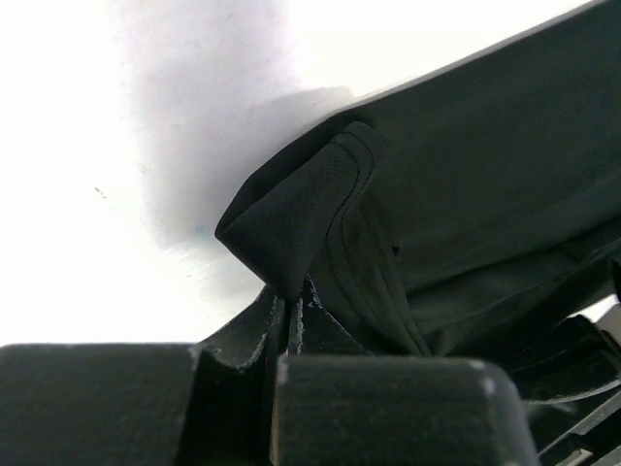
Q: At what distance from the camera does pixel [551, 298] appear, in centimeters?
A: Approximately 27.3 centimeters.
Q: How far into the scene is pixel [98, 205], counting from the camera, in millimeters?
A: Approximately 123 millimeters.
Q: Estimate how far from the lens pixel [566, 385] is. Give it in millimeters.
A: Approximately 225 millimeters.
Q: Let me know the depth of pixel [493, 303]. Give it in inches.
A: Approximately 9.0 inches.
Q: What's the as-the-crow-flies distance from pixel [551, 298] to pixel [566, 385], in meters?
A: Approximately 0.069 meters.
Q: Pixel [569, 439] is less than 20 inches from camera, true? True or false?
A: True.
